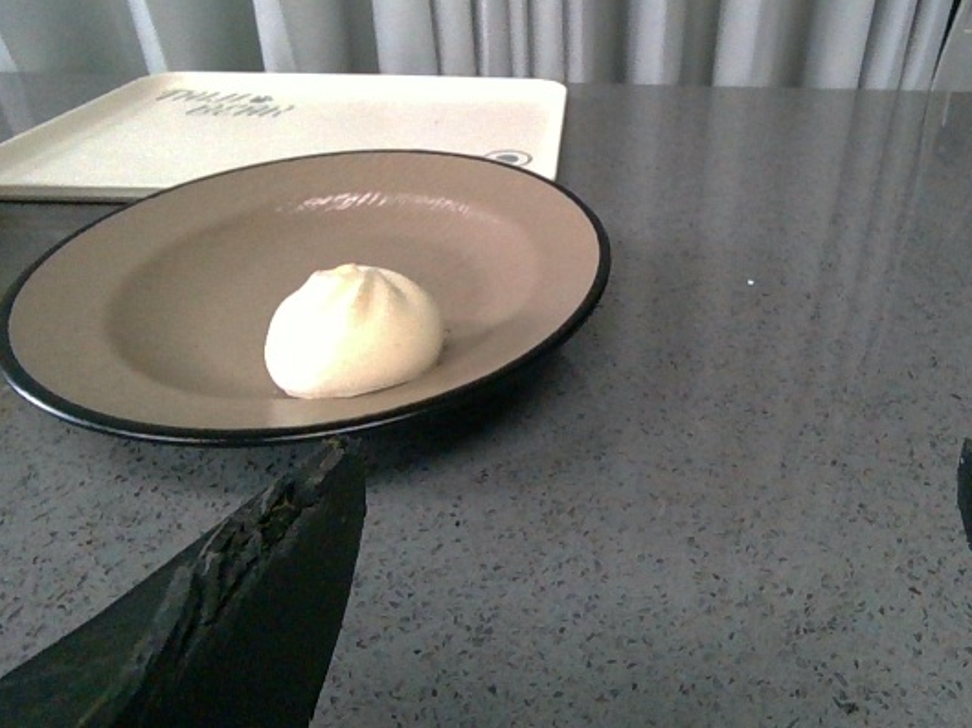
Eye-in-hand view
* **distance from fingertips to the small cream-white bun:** 14.8 centimetres
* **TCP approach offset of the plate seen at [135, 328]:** 15.4 centimetres
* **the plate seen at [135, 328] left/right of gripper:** left
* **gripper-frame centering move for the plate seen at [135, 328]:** left by 17.9 centimetres, then down by 7.7 centimetres
